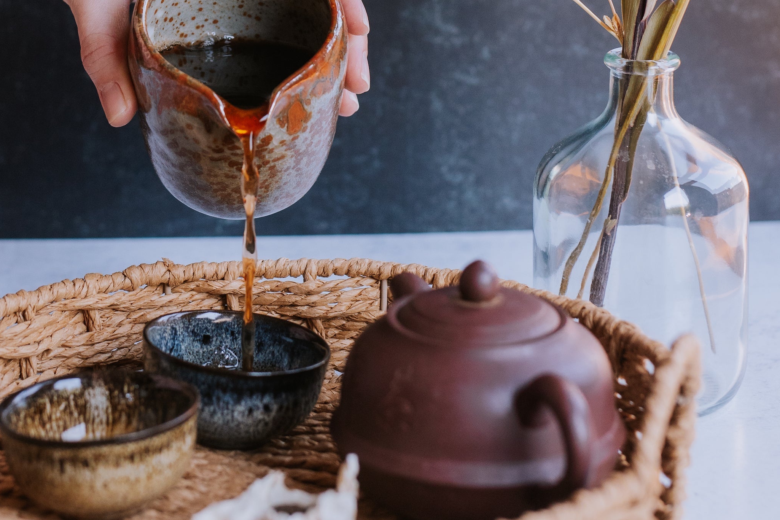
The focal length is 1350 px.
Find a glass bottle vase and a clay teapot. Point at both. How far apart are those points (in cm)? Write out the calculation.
Glass bottle vase: at (651, 224), depth ≈ 66.5 cm
Clay teapot: at (476, 403), depth ≈ 50.5 cm
Gap across the image ≈ 13.5 cm
Depth gap = 66.5 − 50.5 = 16.0 cm
Total distance = √(gap across the image² + depth gap²) = √(13.5² + 16.0²) = 20.9 cm
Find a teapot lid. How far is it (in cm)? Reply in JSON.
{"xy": [477, 312], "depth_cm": 52.5}
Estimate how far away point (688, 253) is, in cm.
66.3
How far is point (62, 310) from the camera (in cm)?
67.5
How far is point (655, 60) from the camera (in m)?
0.64
